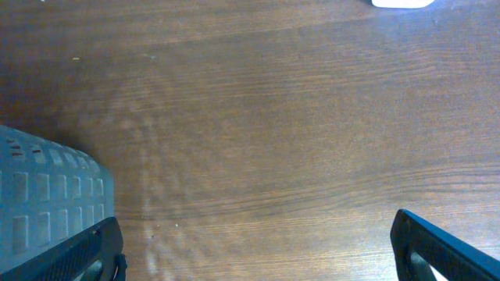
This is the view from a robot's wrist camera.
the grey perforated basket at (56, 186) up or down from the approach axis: down
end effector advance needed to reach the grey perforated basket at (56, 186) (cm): 13
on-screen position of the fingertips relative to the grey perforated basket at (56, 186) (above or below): below
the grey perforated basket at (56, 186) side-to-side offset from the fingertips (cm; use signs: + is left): 19
